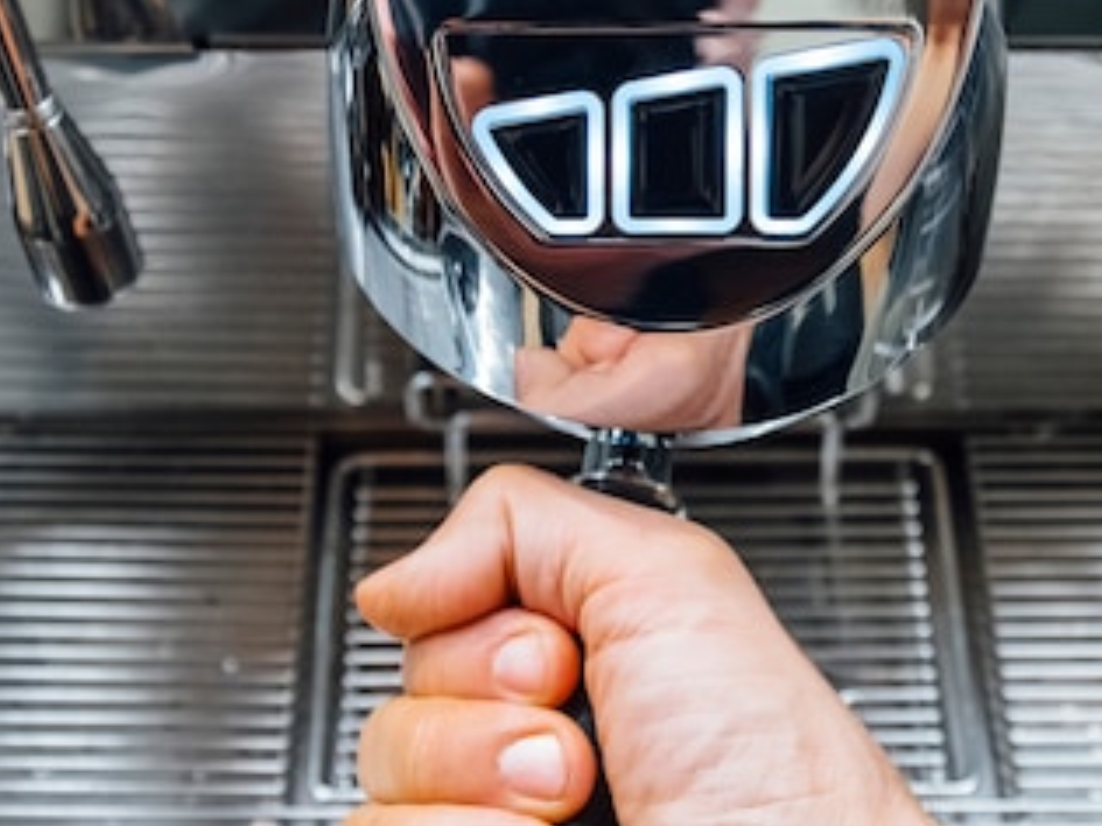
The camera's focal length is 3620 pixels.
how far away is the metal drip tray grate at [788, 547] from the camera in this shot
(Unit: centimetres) 89.6 cm
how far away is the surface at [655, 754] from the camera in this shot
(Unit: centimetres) 75.9 cm
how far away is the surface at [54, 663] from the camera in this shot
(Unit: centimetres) 86.0 cm
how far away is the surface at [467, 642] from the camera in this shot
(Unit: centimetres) 77.8 cm
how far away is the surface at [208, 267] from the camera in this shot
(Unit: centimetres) 93.4 cm
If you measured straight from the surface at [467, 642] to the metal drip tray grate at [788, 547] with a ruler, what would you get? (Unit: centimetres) 13.9 cm
